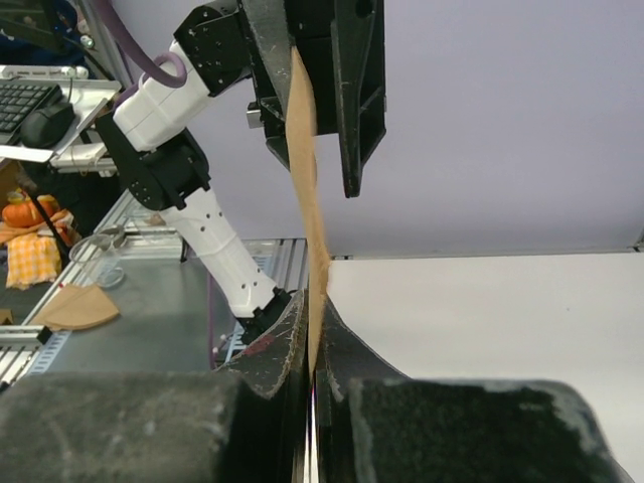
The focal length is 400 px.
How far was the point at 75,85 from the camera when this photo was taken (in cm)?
69.4

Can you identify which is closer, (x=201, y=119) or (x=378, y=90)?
(x=378, y=90)

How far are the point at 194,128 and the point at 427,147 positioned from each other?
454 millimetres

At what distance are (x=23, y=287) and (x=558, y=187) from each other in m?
2.533

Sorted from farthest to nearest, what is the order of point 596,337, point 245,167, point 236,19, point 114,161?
point 245,167, point 596,337, point 114,161, point 236,19

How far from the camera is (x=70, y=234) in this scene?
212.7cm

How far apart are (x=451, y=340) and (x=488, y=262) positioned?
22.0cm

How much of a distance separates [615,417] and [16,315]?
8.017 feet

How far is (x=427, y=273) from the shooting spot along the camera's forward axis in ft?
2.653

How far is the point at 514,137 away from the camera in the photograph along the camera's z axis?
0.727m

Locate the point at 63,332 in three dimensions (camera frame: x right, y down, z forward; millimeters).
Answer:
(-521, 177, 788)

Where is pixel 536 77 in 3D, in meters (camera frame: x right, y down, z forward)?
(0.362, -0.281, 0.657)

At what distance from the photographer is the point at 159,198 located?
479mm

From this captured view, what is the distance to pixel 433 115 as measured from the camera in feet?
2.347

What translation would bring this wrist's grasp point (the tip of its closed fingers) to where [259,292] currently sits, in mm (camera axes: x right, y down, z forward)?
(-88, 49, 429)

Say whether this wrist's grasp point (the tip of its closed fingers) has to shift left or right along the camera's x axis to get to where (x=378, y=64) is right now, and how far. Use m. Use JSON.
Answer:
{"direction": "right", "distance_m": 0.032}

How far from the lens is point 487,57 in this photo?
2.114 feet

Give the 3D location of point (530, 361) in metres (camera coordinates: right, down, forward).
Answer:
(0.340, 0.190, 0.636)

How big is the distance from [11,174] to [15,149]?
7.134ft

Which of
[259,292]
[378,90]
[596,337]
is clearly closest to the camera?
[378,90]

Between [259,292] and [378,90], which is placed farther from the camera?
[259,292]

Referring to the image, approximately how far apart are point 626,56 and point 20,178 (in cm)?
193.0

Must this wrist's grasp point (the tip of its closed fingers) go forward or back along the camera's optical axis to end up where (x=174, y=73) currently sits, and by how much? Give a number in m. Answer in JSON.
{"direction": "forward", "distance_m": 0.196}

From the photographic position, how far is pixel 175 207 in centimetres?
49.5

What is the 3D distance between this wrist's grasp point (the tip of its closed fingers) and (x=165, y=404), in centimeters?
11.8

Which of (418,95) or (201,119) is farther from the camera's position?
(201,119)

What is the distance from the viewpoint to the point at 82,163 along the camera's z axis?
49.40 inches
